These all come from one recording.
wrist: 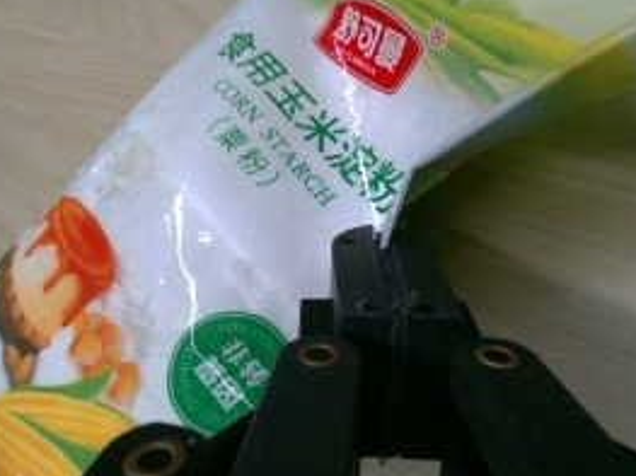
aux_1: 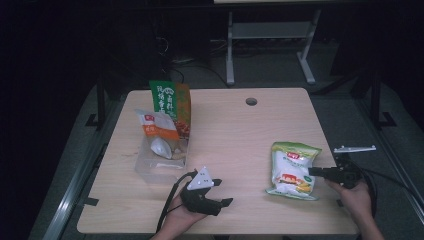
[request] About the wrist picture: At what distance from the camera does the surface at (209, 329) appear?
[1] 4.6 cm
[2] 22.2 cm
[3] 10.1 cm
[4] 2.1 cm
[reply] 3
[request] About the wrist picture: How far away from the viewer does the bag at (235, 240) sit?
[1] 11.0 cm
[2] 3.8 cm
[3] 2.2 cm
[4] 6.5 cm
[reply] 1
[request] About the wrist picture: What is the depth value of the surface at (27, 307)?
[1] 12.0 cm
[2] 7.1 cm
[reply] 1
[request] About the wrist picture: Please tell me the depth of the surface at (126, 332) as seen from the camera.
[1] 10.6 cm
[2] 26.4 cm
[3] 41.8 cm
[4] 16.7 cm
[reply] 1
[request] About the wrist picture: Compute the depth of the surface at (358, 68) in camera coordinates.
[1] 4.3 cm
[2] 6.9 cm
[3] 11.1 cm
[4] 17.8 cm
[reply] 3
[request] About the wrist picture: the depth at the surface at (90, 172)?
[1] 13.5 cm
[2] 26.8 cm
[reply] 1
